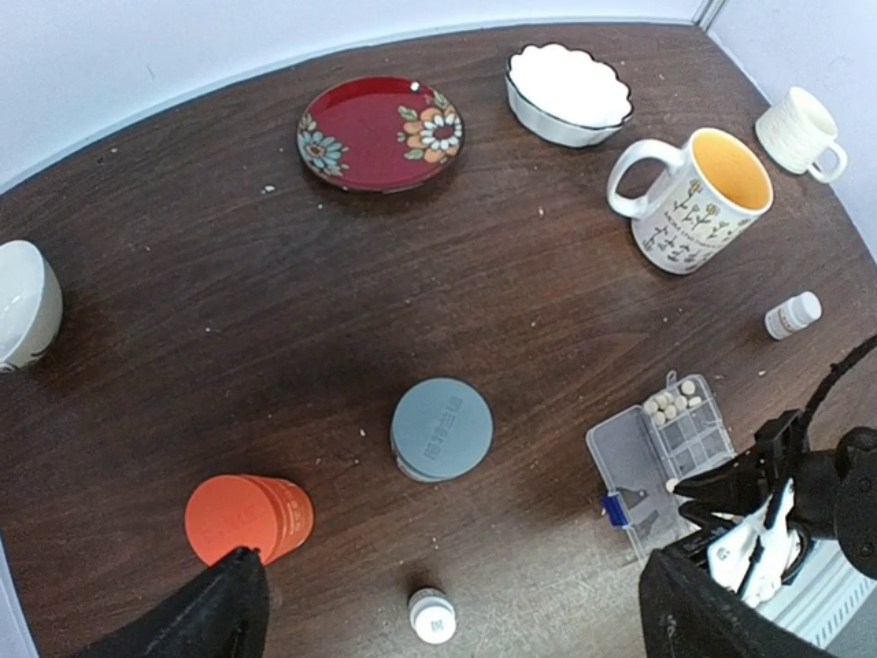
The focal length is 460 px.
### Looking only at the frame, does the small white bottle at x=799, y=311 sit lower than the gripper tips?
No

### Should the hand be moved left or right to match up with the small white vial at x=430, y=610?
Left

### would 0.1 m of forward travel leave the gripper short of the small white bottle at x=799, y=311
Yes

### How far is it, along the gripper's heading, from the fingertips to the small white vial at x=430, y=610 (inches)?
About 3.9 in

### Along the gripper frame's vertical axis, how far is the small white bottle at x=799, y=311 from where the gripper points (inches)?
Down 1.4 in

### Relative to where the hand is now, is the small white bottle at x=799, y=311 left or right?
Right

